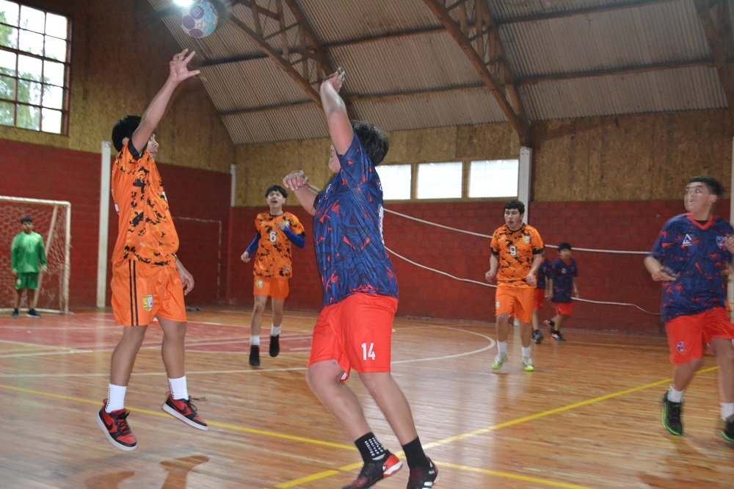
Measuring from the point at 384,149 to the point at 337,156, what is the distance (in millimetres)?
306

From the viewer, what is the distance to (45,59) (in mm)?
18125

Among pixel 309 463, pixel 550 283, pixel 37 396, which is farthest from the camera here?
pixel 550 283

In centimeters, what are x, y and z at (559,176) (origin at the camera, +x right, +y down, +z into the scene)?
(455, -160, 1752)

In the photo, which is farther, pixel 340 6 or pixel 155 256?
pixel 340 6

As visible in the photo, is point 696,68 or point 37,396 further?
point 696,68

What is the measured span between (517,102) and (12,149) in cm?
1192

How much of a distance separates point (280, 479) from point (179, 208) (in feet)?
59.4

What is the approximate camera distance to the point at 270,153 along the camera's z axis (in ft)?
73.2

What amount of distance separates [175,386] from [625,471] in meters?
2.92

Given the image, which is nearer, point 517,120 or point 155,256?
point 155,256

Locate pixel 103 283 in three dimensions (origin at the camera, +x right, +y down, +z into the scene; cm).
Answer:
(-695, 103, 1953)

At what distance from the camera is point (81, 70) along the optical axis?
1884 cm

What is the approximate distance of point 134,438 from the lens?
4.58 meters

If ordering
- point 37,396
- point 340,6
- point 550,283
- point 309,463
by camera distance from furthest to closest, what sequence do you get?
point 340,6 → point 550,283 → point 37,396 → point 309,463

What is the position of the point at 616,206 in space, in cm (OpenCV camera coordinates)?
(565, -86, 1683)

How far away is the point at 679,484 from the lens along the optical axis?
4207 millimetres

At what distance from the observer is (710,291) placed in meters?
5.55

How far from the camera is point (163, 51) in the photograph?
20828 mm

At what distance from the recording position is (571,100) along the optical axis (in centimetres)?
1709

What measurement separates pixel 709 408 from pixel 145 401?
5157 mm

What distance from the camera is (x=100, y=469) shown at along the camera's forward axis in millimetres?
4152

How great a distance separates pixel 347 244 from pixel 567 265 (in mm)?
12173
